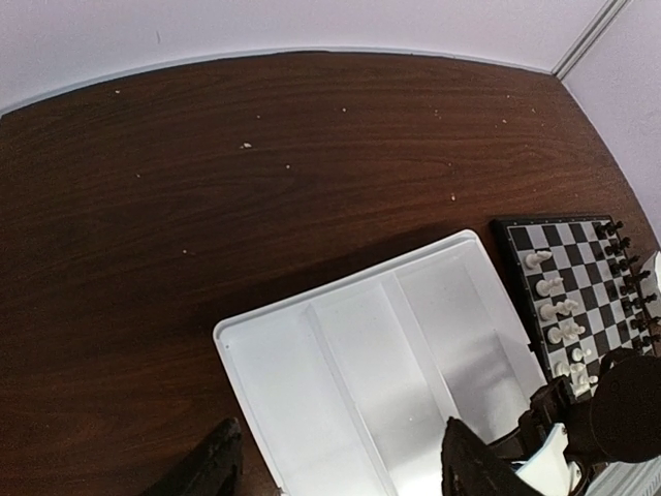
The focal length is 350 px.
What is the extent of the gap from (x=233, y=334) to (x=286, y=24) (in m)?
0.443

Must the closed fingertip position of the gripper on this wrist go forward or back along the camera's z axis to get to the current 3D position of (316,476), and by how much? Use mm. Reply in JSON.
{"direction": "forward", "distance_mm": 162}

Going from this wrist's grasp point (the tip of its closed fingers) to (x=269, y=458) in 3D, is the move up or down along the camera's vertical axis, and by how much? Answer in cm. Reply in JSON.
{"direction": "down", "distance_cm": 10.0}

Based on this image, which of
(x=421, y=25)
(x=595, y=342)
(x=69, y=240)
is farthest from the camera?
(x=421, y=25)

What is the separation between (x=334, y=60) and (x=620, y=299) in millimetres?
557

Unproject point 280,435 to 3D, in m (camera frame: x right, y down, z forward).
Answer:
(-0.050, 0.149, 0.264)

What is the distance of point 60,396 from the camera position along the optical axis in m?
0.228

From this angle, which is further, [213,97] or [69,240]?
[213,97]

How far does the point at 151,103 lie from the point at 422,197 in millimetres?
360

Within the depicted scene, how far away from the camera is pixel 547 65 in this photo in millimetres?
659

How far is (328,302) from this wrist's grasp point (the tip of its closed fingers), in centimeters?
21.1

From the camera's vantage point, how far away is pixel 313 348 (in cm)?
30.0

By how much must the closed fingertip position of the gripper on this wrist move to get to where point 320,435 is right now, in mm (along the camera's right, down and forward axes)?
(-18, 98, 177)

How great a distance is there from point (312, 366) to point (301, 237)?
0.126m

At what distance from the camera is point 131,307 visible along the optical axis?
0.277 meters

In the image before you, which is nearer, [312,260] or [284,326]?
[284,326]

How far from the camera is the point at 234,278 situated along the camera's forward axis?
1.019 ft

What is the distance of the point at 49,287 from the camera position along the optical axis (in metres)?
0.260

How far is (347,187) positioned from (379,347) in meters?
0.175

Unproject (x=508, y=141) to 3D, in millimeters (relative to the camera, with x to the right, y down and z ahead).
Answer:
(265, -184, 483)

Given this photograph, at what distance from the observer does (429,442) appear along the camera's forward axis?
285mm

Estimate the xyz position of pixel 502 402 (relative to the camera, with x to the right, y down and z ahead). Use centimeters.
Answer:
(16.9, 15.0, 31.5)

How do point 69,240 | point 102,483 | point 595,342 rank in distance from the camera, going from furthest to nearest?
point 595,342 → point 69,240 → point 102,483

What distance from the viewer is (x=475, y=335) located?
0.338 m

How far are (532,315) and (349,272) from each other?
213 mm

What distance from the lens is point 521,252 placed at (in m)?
0.379
